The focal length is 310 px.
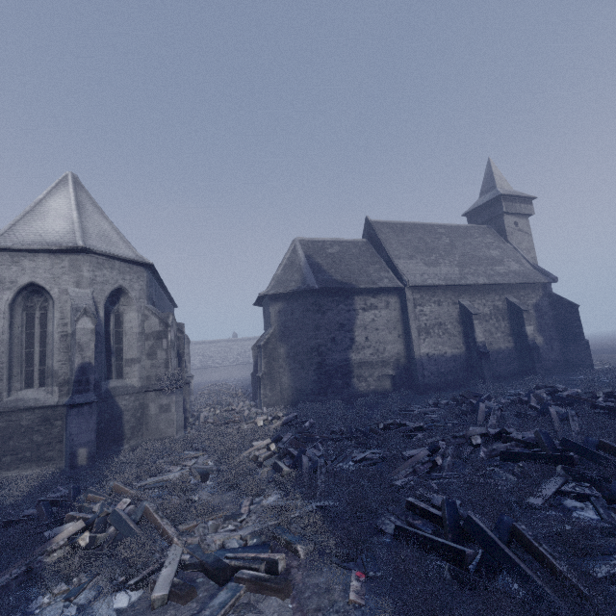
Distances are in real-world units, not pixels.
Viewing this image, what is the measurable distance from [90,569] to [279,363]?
15.0m

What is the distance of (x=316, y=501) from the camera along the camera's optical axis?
580 centimetres

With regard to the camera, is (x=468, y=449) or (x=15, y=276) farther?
(x=15, y=276)

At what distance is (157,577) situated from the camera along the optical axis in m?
4.35

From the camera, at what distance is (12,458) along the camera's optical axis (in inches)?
372

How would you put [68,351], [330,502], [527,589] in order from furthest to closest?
1. [68,351]
2. [330,502]
3. [527,589]

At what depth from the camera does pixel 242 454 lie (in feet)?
29.6

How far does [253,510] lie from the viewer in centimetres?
593

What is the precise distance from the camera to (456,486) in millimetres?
5824

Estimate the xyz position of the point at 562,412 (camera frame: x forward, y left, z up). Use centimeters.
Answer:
(1008, -833, -342)

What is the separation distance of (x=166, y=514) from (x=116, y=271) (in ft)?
31.0

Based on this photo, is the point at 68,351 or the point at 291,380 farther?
the point at 291,380

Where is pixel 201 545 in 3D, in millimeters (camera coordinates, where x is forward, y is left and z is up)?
(4938, 1705, -3803)

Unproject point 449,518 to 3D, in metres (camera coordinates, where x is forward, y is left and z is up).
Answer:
(4.49, -2.07, -3.07)

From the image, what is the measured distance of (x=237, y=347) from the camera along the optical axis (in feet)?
233

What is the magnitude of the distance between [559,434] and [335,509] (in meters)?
7.22

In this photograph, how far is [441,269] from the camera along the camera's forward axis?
876 inches

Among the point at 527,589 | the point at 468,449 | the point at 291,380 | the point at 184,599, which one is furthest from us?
the point at 291,380

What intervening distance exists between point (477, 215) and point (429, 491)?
98.6 ft

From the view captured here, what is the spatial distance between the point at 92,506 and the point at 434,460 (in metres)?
7.42

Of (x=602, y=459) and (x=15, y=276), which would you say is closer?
(x=602, y=459)

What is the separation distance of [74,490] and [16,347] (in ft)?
20.2

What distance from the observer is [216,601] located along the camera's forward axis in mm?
3826
